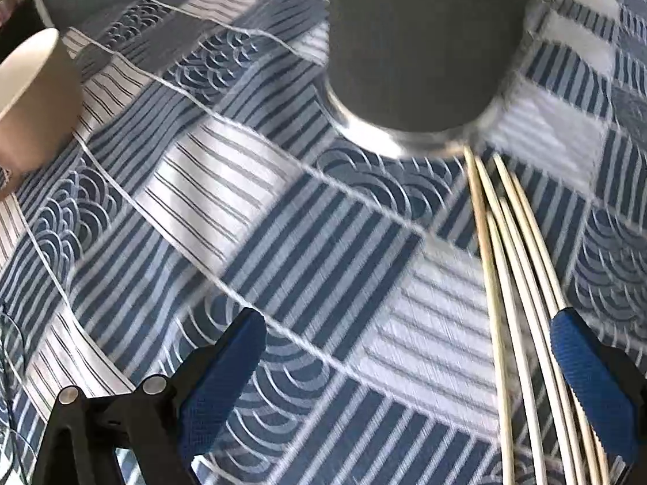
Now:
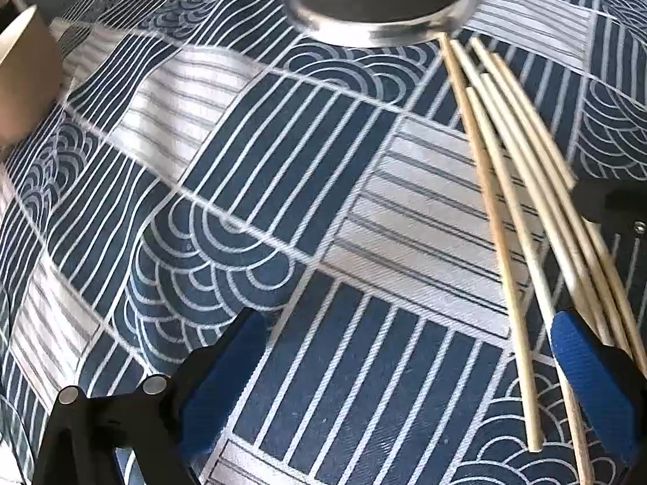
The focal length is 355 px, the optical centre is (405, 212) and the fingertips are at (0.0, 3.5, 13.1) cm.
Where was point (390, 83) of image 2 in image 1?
[418, 201]
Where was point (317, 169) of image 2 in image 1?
[352, 285]
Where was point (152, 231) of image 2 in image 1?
[190, 317]
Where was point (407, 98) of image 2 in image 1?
[432, 219]
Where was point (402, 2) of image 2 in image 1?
[437, 117]
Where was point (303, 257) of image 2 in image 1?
[336, 363]
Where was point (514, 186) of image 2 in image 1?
[516, 312]
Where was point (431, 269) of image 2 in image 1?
[441, 381]
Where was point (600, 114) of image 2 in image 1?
[597, 240]
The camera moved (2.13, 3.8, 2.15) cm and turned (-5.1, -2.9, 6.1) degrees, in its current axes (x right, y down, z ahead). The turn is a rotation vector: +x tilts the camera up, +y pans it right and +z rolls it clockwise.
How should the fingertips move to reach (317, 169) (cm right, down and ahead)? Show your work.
In image 1: (352, 285)
Lens distortion: small
With the camera's turn undone = (352, 285) rotated by (5.1, 2.9, -6.1) degrees = (377, 256)
Parallax in y = 256 − 169 = 87 px
Pixels from centre = 256 − 212 = 44 px
Depth = (focal length × move down − pixels from centre × move ahead) / parallax = (355 × 3.8 − 44 × 2.15) / 87 = (1349 − 94.6) / 87 = 1254.4 / 87 = 14.4 cm
Right of the camera = (x − centre x) × depth / focal length = (317 − 405) × 14.4 / 355 = -3.6 cm
Down from the camera = (y − centre y) × depth / focal length = (169 − 212) × 14.4 / 355 = -1.7 cm
From the fingertips = (right, down, depth) − fingertips = (-3.6, -1.7, 14.4) − (0.0, 3.5, 13.1) = (-3.6, -5.2, 1.3) cm
Between the fingers? no
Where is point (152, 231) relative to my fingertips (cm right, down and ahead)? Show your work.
In image 1: (190, 317)
Lens distortion: too large to triangulate
Estimated depth ≈ 12.5 cm
Right of the camera ≈ -10.9 cm
Down from the camera ≈ 0.8 cm
From the fingertips = (right, down, depth) − fingertips = (-10.9, 0.8, 12.5) − (0.0, 3.5, 13.1) = (-10.9, -2.7, -0.6) cm
Between the fingers? no
